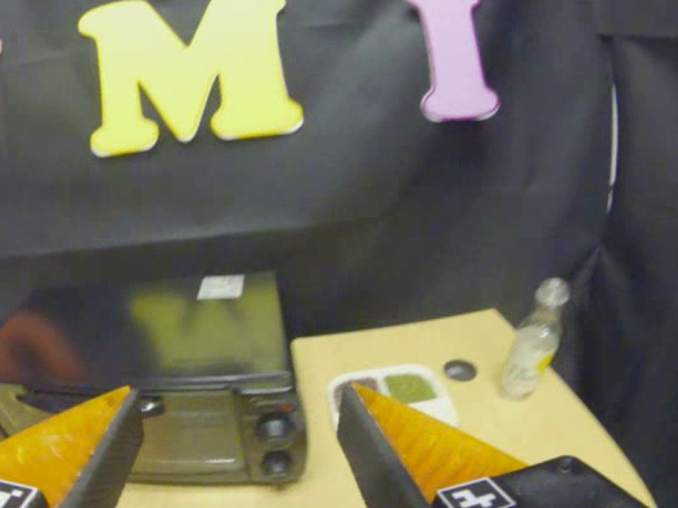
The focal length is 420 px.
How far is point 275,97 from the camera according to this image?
630mm

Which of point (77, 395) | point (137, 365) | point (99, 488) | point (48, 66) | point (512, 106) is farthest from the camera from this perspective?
point (512, 106)

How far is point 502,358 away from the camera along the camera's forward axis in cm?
61.8

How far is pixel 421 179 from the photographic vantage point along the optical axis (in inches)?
28.64

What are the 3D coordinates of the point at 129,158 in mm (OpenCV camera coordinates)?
(-342, -182, 606)

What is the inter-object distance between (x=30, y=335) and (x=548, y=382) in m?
0.712

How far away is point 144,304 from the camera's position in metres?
0.451

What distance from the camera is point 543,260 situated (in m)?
0.851

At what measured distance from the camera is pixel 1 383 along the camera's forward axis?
27.5 centimetres

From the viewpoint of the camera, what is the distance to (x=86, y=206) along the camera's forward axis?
0.611 meters

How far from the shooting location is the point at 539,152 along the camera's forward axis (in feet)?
2.472

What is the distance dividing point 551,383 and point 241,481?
46.7cm

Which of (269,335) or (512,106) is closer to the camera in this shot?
(269,335)

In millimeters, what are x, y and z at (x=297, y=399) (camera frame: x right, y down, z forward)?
(-29, 139, 326)

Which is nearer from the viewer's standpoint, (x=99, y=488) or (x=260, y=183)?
(x=99, y=488)

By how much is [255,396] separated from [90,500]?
24.8 centimetres

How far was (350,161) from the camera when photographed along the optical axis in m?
0.689

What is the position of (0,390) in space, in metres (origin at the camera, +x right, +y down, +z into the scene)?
(-0.310, 0.161, 0.276)

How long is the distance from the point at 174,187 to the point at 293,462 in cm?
51.9

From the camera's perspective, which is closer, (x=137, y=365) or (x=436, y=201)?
(x=137, y=365)

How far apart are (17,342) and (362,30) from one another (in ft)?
2.428

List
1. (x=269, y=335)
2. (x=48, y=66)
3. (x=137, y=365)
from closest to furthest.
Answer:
(x=137, y=365), (x=269, y=335), (x=48, y=66)

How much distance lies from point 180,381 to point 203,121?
0.489 m
